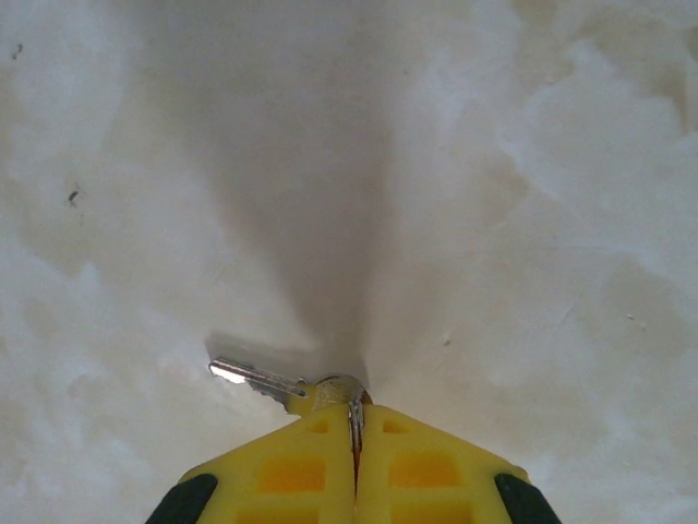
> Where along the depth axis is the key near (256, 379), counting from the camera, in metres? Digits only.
0.101
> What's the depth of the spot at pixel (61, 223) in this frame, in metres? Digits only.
0.103
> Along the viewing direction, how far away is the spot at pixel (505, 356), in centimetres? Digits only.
9.5
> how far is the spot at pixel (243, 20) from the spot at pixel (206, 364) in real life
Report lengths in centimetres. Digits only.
7.9
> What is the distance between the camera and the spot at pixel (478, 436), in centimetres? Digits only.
9.7
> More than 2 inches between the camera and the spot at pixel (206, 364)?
yes
